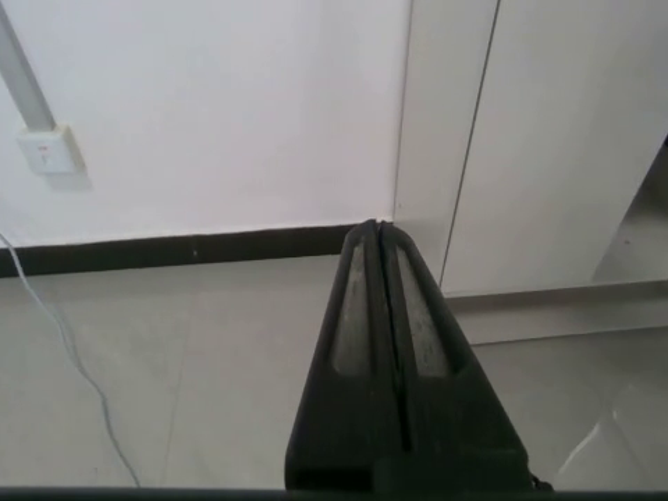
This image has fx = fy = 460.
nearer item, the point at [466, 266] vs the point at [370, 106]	point at [466, 266]
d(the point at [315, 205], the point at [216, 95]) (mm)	223
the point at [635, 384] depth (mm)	639
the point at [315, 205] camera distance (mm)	733
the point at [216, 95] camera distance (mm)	610
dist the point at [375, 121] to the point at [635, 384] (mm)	539
